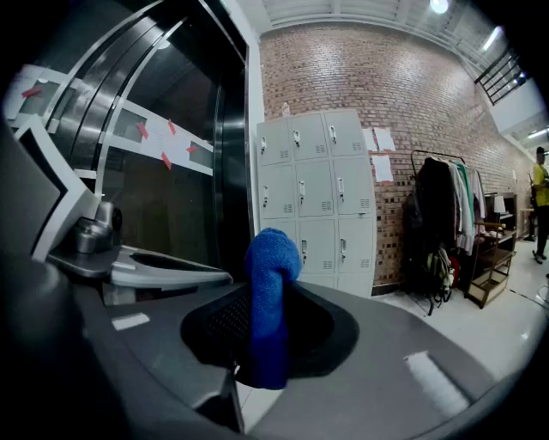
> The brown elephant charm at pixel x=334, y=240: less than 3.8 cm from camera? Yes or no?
There isn't a brown elephant charm in this view.
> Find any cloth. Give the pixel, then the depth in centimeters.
x=271, y=268, 8 cm
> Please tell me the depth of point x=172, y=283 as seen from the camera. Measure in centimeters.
Around 6 cm.
